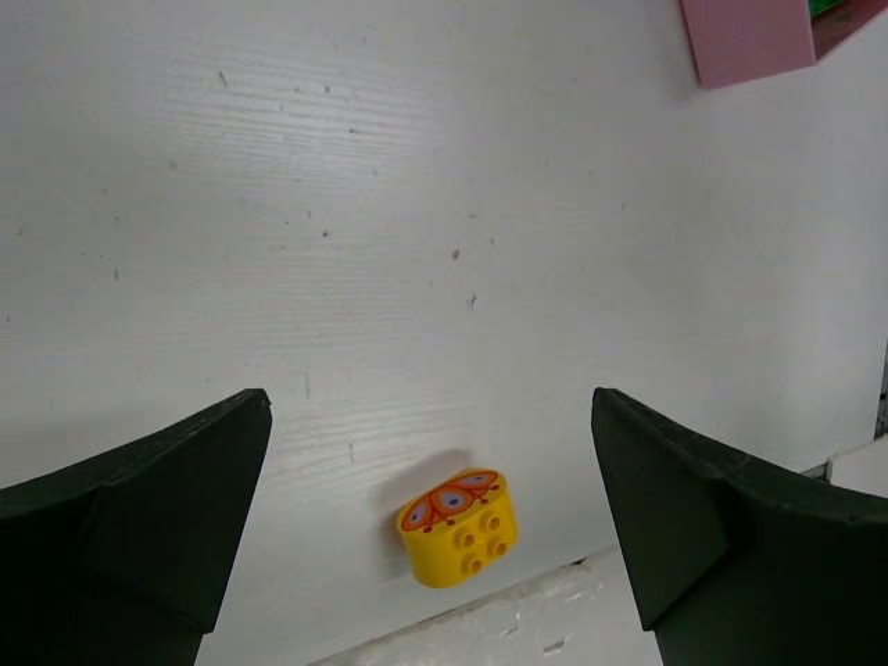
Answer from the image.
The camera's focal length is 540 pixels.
> Suppose the pink tray at pixel (744, 40) gets nudged to the right in the picture; would it end up more centred?
no
> Which side of the frame, right or left, is free of the pink tray at pixel (744, 40)?
left
